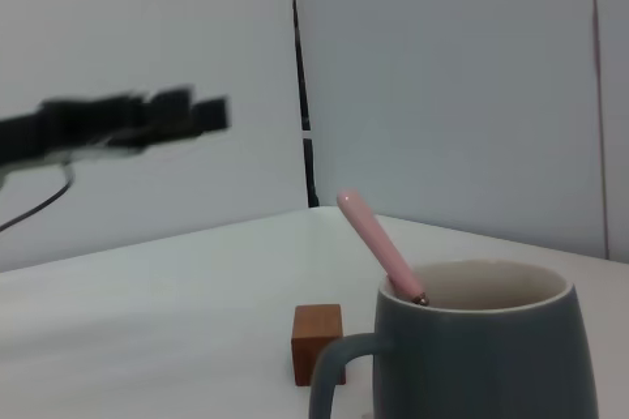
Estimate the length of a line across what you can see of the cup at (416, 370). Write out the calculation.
Actual size ≈ 11.3 cm
Opposite edges: (315, 370), (591, 370)
Size in pixels = 591 - 315 = 276 px
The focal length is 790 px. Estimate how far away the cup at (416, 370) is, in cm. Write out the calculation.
Depth = focal length × actual size / size in pixels = 790 × 11.3 / 276 = 32.3 cm
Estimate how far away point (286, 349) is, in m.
0.529
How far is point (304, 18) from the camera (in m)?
0.959
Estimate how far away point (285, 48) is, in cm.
95.1
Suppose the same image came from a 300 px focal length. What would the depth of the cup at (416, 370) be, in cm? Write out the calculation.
Depth = focal length × actual size / size in pixels = 300 × 11.3 / 276 = 12.3 cm
